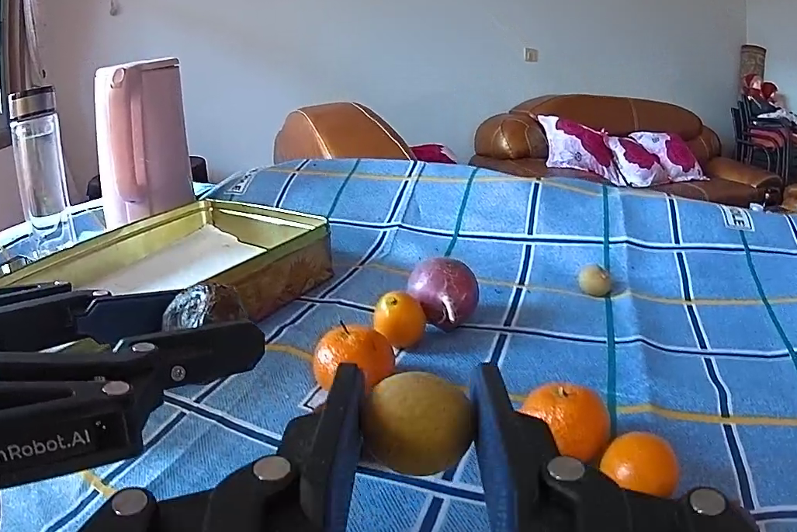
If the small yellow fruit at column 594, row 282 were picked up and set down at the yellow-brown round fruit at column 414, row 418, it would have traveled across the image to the left.
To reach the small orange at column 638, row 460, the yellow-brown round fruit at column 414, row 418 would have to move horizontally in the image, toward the right.
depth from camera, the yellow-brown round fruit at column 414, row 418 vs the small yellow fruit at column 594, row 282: closer
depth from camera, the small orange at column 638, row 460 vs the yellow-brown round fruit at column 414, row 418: farther
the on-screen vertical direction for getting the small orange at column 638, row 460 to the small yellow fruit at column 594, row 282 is up
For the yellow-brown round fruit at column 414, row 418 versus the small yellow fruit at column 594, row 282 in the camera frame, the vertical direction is down.
